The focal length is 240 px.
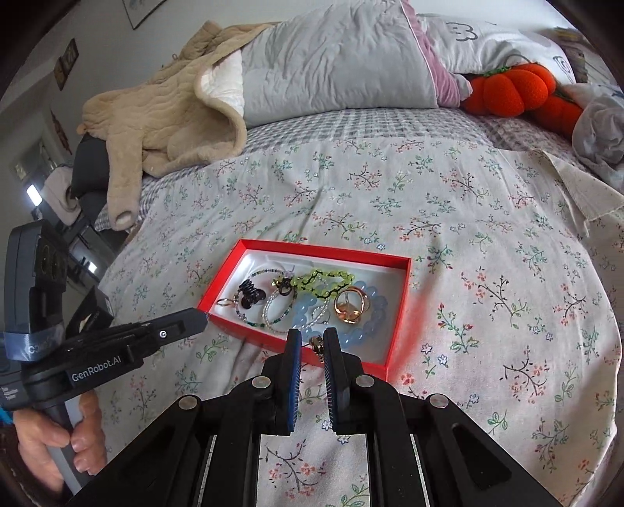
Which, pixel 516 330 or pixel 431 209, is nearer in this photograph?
pixel 516 330

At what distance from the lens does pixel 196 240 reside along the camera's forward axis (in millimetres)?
391

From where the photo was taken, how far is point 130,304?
1.111ft

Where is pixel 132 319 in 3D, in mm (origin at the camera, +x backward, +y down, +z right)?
(-312, 75, -298)

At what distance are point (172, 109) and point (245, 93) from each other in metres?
0.38

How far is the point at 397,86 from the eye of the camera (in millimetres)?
444

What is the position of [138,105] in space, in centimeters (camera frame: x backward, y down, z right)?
(-65.2, -75.6, -77.7)

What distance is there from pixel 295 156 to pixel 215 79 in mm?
509

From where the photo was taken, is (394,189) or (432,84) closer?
(394,189)

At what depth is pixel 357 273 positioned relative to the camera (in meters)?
0.20

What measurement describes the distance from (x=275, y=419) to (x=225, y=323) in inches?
6.12

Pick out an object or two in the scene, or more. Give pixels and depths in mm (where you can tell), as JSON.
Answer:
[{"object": "bedspread", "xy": [468, 218], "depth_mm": 267}, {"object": "small trinket", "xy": [316, 344]}, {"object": "box", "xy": [398, 312], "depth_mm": 171}]

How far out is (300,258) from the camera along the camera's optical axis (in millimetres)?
231

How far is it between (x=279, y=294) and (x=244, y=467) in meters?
0.18

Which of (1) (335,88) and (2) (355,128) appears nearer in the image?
(2) (355,128)

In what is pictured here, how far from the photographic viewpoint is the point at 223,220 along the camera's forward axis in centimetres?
42.3

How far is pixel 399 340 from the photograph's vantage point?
198 mm

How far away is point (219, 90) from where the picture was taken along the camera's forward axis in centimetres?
51.0
